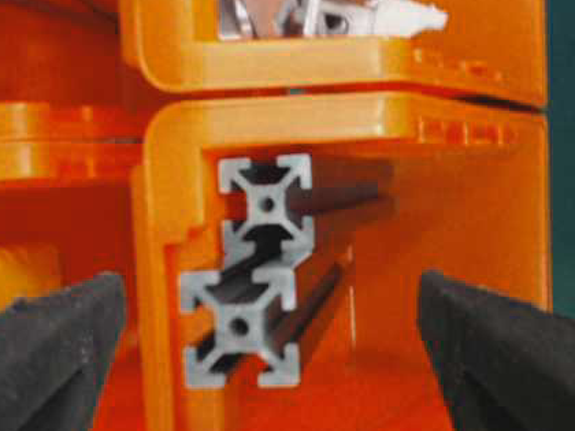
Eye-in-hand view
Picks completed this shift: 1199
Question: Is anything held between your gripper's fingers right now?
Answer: No, nothing appears to be gripped

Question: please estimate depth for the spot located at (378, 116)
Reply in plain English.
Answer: The spot located at (378, 116) has a depth from the camera of 19.0 cm.

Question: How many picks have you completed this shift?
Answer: 1199 picks

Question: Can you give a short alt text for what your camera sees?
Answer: Two slotted metal profiles lie in an orange bin, seen between dark gripper fingers.

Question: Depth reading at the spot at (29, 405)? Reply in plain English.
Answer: The camera sees the spot at (29, 405) at a depth of 9.8 cm.

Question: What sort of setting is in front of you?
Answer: Stacked plastic storage bins

